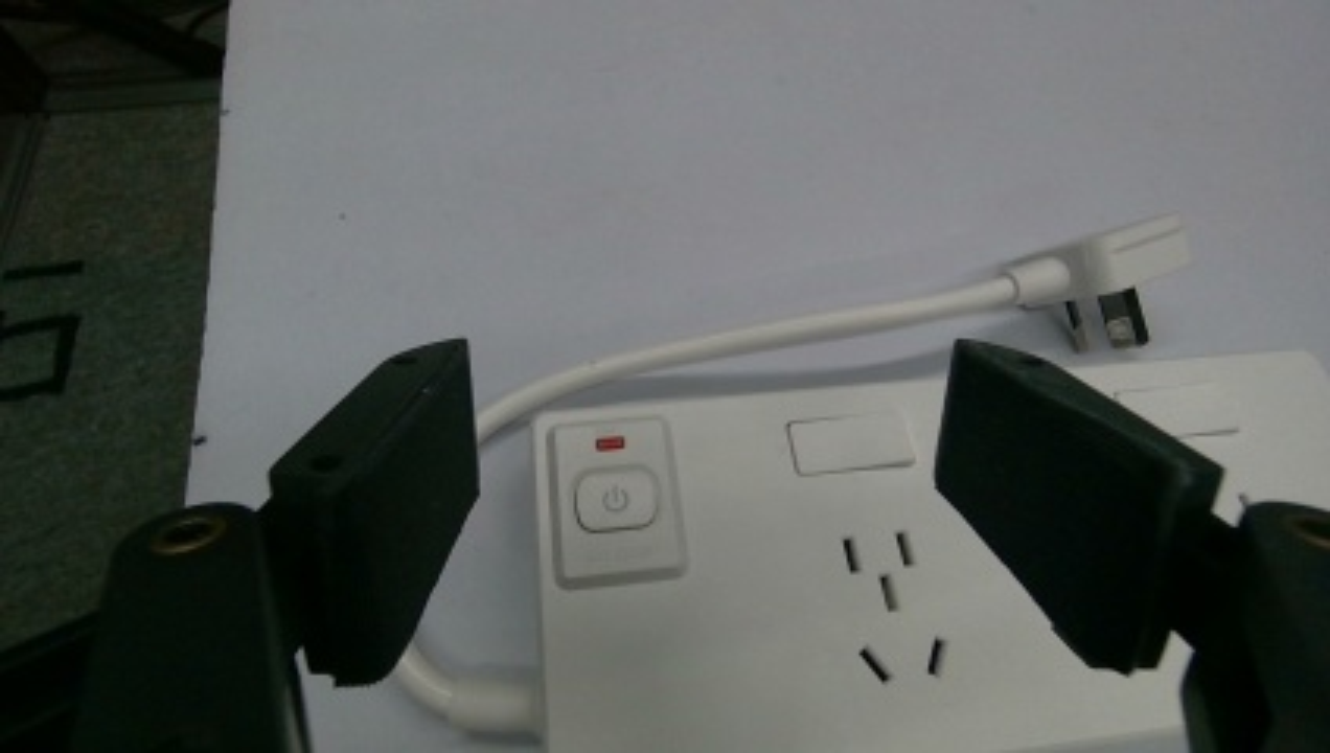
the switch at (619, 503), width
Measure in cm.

1.9

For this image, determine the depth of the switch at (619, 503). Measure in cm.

15.5

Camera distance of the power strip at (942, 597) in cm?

15.1

